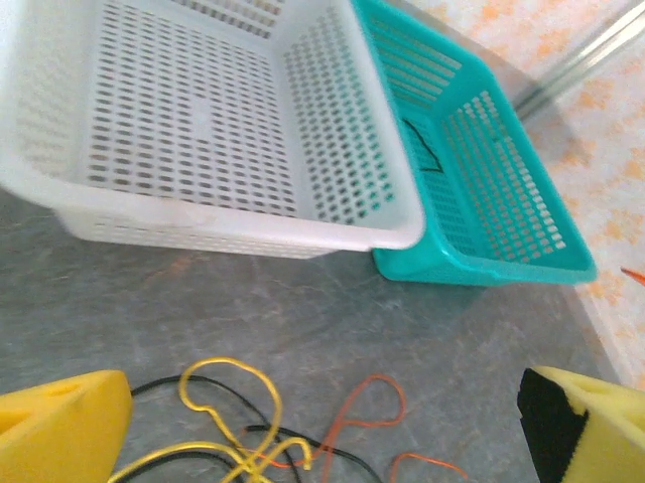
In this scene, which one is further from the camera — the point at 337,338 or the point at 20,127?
the point at 337,338

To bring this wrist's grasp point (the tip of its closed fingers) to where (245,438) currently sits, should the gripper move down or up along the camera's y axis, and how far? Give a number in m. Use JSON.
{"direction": "down", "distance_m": 0.094}

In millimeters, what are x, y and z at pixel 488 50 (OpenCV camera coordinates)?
(264, -297, 609)

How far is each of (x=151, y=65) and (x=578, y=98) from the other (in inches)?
26.09

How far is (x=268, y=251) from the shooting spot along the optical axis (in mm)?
313

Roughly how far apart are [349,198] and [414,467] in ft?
0.741

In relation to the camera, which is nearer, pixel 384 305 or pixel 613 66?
pixel 384 305

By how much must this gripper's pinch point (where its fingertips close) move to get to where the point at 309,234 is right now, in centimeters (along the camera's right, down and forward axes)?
(-0.6, -3.9, 13.4)

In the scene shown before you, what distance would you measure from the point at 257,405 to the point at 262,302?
0.251ft

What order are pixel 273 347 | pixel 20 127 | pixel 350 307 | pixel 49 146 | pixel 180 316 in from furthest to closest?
pixel 350 307 > pixel 273 347 > pixel 180 316 > pixel 49 146 > pixel 20 127

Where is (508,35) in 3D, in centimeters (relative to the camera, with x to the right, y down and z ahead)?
(28.7, -31.2, 59.1)

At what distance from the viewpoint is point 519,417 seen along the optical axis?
408 mm

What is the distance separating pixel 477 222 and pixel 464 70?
0.220 meters

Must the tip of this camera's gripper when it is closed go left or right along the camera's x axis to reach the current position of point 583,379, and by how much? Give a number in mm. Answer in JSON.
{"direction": "right", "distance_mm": 55}

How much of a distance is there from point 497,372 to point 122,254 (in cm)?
38.4

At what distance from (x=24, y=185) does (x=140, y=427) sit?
5.93 inches

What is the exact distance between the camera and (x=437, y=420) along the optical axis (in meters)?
0.350

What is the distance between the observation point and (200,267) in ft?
0.983

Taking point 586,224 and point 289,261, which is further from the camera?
point 586,224

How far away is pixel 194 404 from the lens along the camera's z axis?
25.2cm

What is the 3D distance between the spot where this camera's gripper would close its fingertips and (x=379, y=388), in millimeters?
260

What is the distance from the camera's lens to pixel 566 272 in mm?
382

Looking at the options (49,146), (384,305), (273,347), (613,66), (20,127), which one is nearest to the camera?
(20,127)

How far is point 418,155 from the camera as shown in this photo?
0.545 m

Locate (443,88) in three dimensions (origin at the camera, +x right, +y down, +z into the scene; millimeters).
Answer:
(185, -226, 577)

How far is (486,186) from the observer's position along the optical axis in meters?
0.528

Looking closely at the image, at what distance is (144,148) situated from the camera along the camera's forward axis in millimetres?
319
